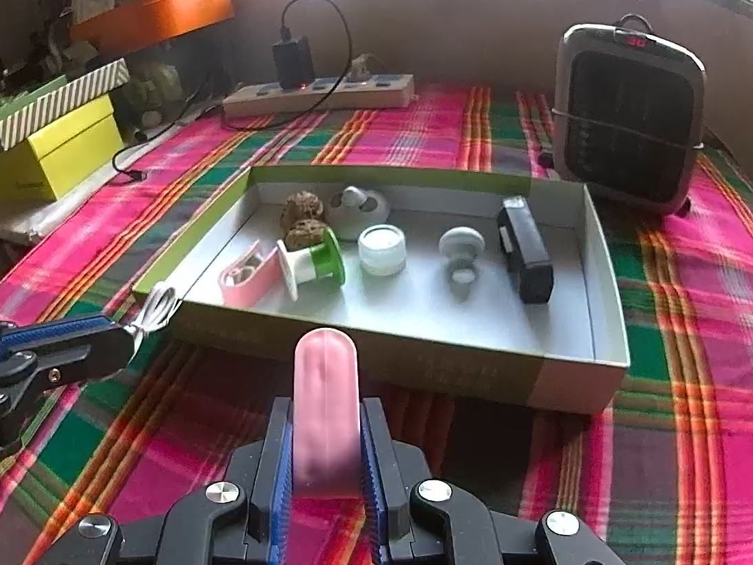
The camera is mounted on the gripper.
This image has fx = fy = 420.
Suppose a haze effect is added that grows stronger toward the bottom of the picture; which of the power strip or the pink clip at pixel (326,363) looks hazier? The pink clip.
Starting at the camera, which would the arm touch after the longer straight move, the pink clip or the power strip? The power strip.
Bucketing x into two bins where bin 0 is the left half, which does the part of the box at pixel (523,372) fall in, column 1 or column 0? Column 1.
